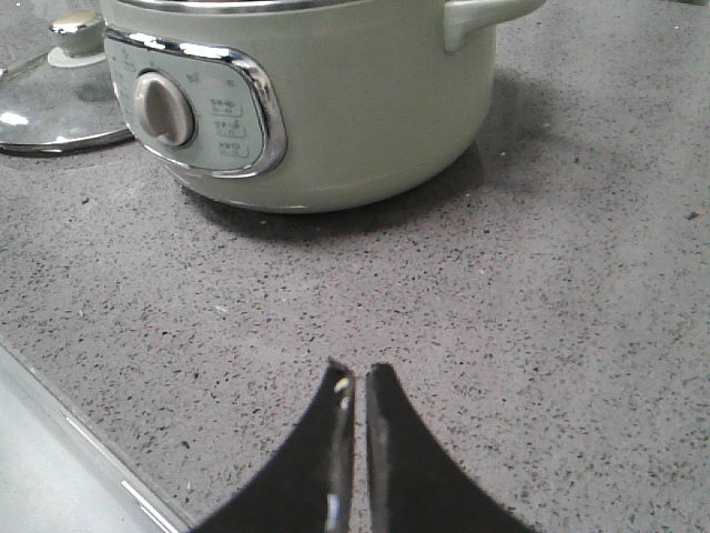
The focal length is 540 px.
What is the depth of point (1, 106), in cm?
48.4
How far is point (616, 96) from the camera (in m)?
0.42
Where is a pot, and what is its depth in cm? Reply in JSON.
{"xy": [284, 106], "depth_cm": 26.5}
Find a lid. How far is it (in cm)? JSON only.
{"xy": [60, 110], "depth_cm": 46.9}
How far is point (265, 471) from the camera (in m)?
0.07
